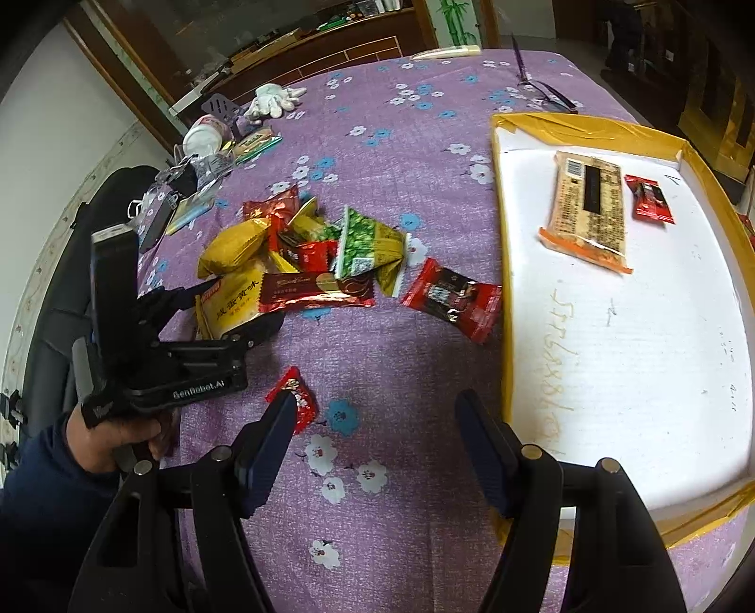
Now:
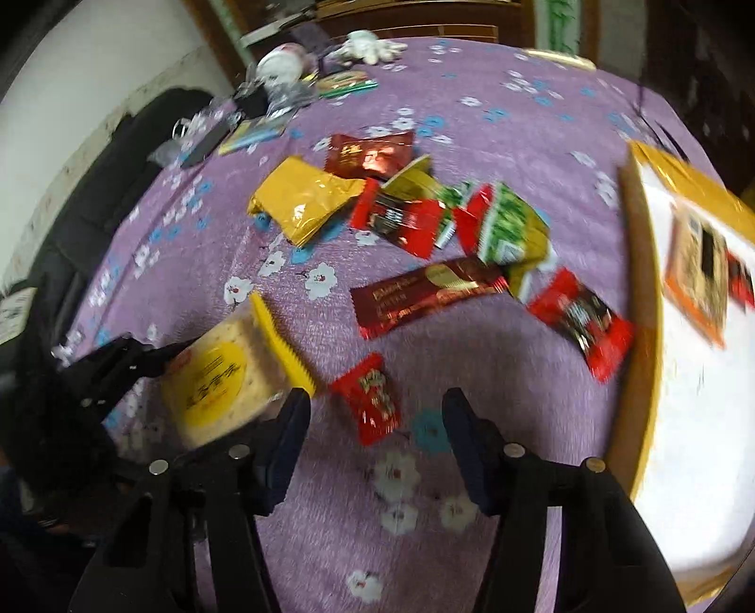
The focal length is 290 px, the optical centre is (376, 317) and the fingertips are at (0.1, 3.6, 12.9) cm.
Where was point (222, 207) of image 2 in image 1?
[178, 281]
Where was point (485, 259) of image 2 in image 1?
[341, 276]
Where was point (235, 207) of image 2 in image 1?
[188, 278]
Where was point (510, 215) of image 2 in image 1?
[359, 234]
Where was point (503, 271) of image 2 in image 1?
[374, 278]
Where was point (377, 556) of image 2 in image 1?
[327, 525]
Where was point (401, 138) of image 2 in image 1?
[291, 192]
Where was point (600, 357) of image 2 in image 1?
[472, 322]
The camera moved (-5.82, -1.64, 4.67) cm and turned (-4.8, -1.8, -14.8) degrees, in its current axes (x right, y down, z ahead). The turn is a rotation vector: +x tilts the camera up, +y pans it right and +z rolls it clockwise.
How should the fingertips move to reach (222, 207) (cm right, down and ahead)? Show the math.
Same point in image 1: (178, 281)
Lens distortion: too large to triangulate
Estimated depth ~ 26.0 cm
Right of the camera ~ -16.4 cm
Down from the camera ~ -11.6 cm
From the fingertips = (right, down, depth) - fingertips = (-16.4, -11.6, 26.0) - (0.1, 3.6, 12.9) = (-16.5, -15.2, 13.1) cm
Between the fingers? no
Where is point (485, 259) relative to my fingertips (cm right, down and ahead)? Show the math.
Same point in image 1: (341, 276)
Lens distortion: small
Corrected for the turn = (341, 276) rotated by (4.8, 1.8, 14.8) degrees = (365, 245)
Disparity in x = 365 - 485 = -120 px
Pixels from centre = 365 - 376 = -11 px
Depth = (focal length * move right - pixels from centre * move ahead) / disparity = (290 * (-5.82) - (-11) * 4.67) / (-120) = (-1687.8 - (-51.37)) / (-120) = -1636.43 / (-120) = 13.6 cm
Right of the camera ~ 5.5 cm
Down from the camera ~ -2.9 cm
From the fingertips = (right, down, depth) - fingertips = (5.5, -2.9, 13.6) - (0.1, 3.6, 12.9) = (5.4, -6.5, 0.7) cm
Between the fingers? no
